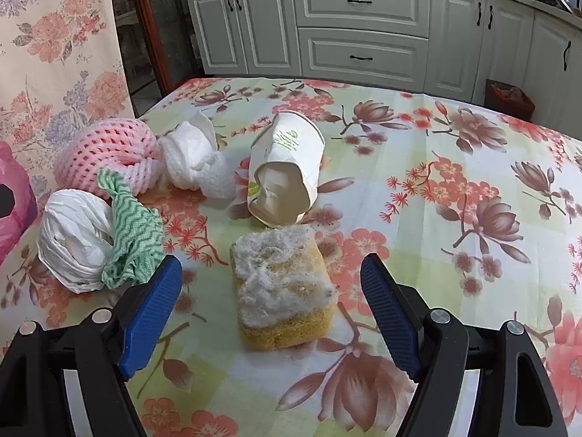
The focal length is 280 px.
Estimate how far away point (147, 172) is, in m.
0.224
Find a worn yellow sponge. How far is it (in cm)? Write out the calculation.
Pixel: (286, 293)
Opposite edges: (236, 295), (329, 280)
Span in pixels = √((329 - 236)² + (295 - 280)²) = 94 px
Actual span ≈ 4.7 cm
Distance from the camera = focal length · actual span / span in pixels = 280 · 4.7 / 94 = 14.0 cm
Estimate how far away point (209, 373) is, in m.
0.130
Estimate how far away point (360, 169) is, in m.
0.229
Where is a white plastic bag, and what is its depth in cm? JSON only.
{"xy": [75, 235], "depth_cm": 14.6}
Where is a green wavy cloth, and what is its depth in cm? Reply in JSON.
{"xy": [138, 235], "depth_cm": 17.4}
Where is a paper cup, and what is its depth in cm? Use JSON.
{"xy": [286, 155], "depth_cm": 18.1}
